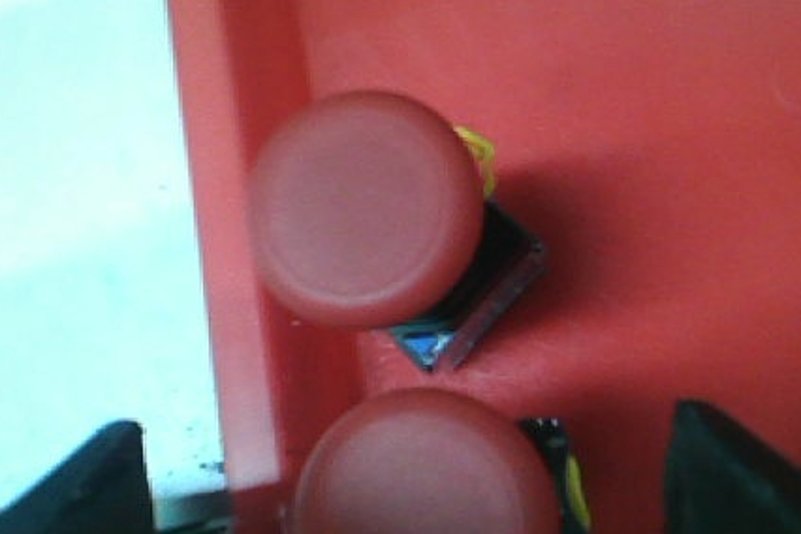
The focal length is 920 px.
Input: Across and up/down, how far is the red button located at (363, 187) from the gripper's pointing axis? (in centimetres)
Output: left: 0.9 cm, then up: 2.7 cm
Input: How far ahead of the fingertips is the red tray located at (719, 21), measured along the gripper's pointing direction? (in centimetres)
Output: 12.3 cm
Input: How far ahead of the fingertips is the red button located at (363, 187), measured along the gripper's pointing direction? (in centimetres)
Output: 3.8 cm
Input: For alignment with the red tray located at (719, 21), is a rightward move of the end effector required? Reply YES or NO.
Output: YES
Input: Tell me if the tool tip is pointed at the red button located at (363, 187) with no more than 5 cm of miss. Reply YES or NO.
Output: YES
